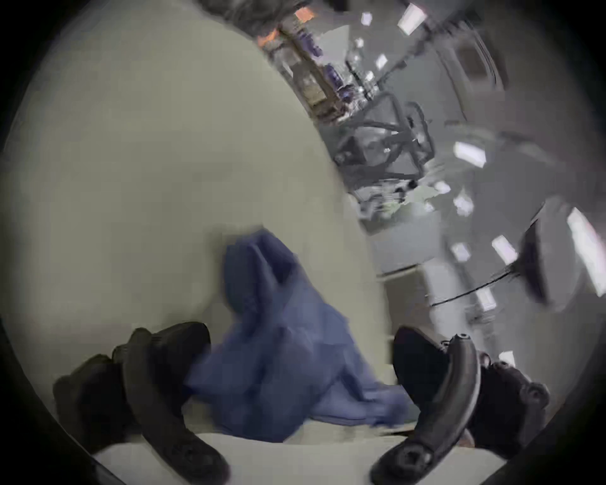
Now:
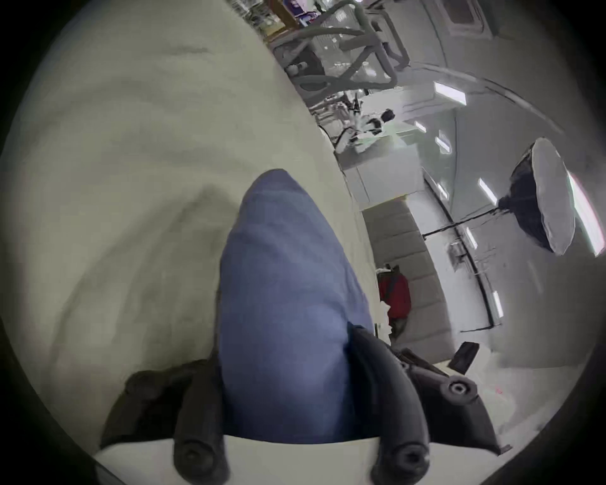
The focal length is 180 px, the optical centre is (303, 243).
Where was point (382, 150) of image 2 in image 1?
[405, 216]
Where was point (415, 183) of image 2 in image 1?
[435, 248]
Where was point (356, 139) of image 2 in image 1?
[383, 206]
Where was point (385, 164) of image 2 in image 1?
[408, 230]
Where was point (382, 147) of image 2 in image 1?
[406, 213]
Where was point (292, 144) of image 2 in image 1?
[354, 250]
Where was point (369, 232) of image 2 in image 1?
[391, 302]
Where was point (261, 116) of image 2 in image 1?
[342, 235]
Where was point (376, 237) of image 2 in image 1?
[397, 307]
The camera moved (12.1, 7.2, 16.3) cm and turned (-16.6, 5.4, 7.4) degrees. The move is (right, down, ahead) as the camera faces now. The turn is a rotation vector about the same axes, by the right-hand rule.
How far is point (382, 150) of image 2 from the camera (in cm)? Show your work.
Same point in image 1: (405, 216)
Lens distortion: too large to triangulate
Depth by eye ≈ 287.8 cm
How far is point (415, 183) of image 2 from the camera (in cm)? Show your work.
Same point in image 1: (435, 248)
Lens distortion: too large to triangulate
Depth by eye ≈ 295.8 cm
